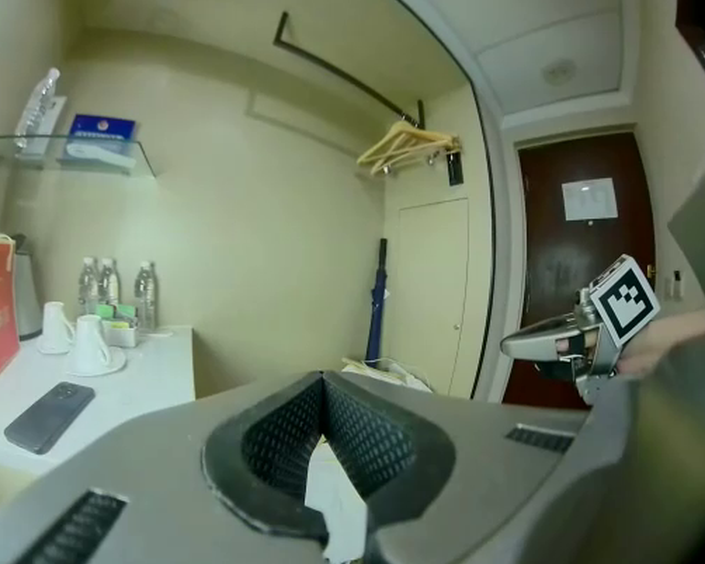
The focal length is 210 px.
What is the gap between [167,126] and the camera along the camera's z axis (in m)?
0.43

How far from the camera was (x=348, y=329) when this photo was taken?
3.421ft

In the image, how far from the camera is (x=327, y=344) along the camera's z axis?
96.7 cm

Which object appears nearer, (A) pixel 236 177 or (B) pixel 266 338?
(A) pixel 236 177

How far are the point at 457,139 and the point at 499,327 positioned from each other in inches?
34.53

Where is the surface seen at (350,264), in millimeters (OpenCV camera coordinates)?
(-9, -84, 1010)

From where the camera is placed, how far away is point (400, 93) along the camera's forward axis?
838 mm

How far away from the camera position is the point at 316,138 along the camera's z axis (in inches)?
32.31

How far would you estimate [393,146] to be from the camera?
0.85 m

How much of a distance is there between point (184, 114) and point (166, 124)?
7.6 centimetres

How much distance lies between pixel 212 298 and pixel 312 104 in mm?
956

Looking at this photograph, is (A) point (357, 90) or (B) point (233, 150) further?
(A) point (357, 90)

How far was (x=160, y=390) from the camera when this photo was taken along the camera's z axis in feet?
0.86

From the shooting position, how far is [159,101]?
15.30 inches

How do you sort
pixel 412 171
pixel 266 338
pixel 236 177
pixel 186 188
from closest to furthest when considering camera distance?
pixel 186 188
pixel 236 177
pixel 266 338
pixel 412 171

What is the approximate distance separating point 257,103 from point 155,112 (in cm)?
39.8

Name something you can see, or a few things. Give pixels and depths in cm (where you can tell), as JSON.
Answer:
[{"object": "rail", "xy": [346, 76], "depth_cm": 57.9}, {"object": "robe", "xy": [334, 504]}]

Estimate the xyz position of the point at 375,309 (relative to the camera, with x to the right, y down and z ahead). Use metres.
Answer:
(0.118, 0.139, 1.079)
